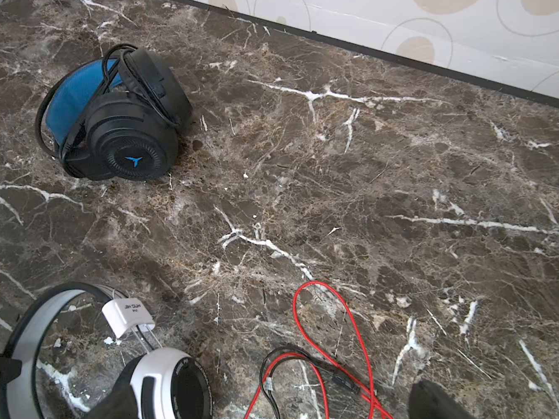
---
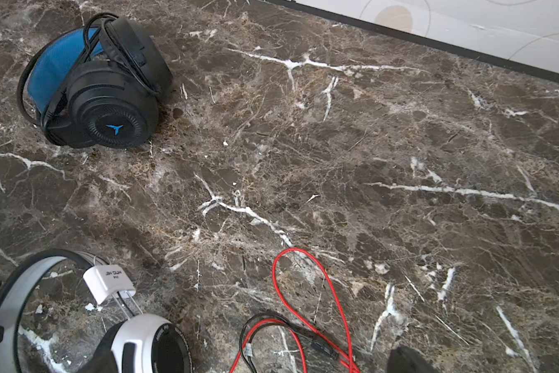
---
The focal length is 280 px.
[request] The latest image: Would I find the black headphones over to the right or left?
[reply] left
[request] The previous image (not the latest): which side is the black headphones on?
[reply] left
